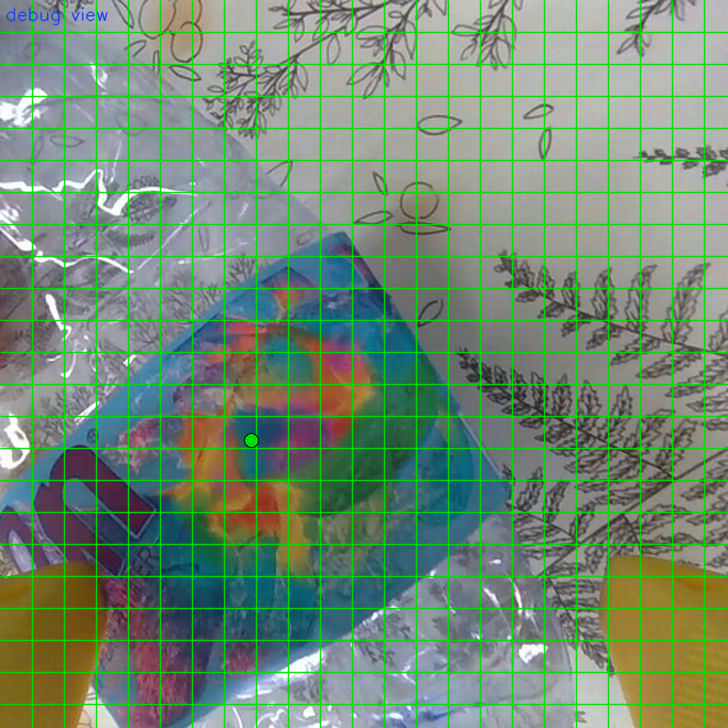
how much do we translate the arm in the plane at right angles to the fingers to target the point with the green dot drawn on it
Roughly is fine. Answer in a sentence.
Before approaching the point with the green dot drawn on it, the arm must first move 14 millimeters left and 28 millimeters up.
